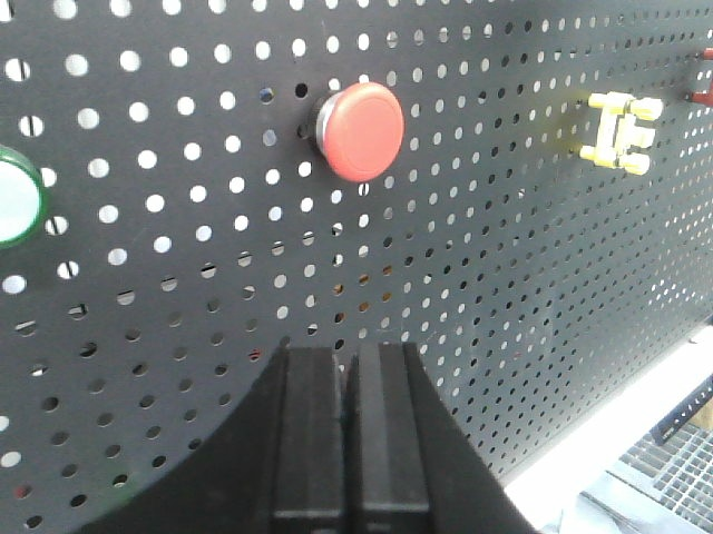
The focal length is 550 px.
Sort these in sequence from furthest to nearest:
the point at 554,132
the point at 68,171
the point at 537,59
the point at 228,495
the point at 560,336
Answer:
the point at 560,336
the point at 554,132
the point at 537,59
the point at 68,171
the point at 228,495

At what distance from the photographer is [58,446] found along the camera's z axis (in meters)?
0.20

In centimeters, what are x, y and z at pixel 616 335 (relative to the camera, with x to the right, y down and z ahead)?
(24.3, 8.5, 49.5)

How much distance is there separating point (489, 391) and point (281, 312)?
0.21 m

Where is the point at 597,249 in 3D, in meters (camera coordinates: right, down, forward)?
(0.193, 0.007, 0.422)

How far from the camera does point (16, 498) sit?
202 millimetres

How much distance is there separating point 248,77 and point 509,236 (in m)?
0.20

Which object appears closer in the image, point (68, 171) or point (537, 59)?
point (68, 171)

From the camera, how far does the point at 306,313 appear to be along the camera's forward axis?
0.851 feet

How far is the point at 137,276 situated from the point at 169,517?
15.4cm

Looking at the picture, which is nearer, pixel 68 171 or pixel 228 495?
pixel 228 495

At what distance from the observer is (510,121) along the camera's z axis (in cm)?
30.9

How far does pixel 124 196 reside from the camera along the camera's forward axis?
0.626ft

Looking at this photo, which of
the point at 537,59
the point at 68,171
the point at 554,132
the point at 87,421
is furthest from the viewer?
the point at 554,132

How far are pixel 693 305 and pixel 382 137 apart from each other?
1.759ft

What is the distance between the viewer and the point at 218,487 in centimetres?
6.6

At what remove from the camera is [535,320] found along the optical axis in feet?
1.30

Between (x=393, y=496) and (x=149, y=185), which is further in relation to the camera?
(x=149, y=185)

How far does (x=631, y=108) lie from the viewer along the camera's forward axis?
0.30 metres

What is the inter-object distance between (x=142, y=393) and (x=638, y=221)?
405mm

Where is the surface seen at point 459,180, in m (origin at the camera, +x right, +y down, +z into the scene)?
(0.062, -0.033, 0.297)

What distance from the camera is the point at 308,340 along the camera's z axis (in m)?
0.27

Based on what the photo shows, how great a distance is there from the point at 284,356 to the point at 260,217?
133 mm
